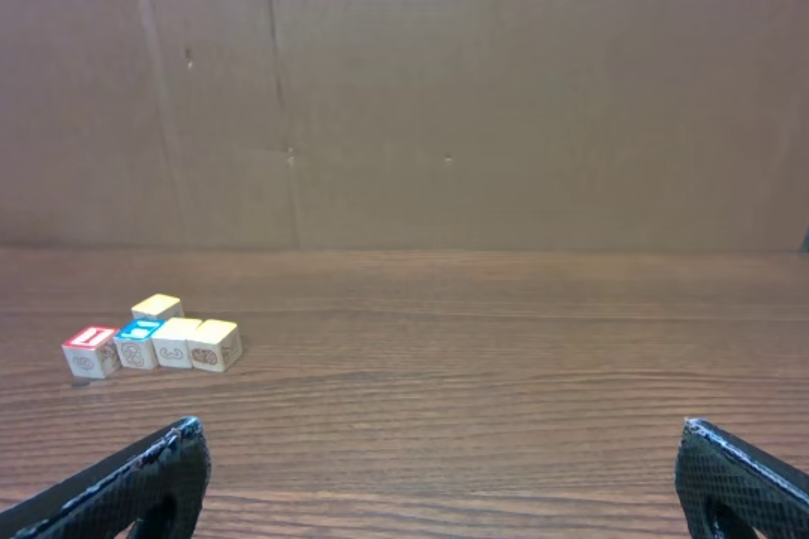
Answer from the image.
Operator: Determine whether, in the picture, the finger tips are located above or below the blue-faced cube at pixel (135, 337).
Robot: below
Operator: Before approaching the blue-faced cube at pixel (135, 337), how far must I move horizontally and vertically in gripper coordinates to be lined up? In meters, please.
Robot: left: 0.252 / down: 0.146
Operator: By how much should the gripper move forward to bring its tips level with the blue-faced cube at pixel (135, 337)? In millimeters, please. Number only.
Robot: 264
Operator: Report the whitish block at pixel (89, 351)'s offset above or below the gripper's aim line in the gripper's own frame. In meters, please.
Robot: down: 0.149
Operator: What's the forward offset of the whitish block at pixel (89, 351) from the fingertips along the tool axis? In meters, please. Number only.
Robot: 0.248
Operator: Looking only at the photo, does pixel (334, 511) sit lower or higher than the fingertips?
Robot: lower
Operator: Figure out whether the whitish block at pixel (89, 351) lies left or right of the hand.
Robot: left
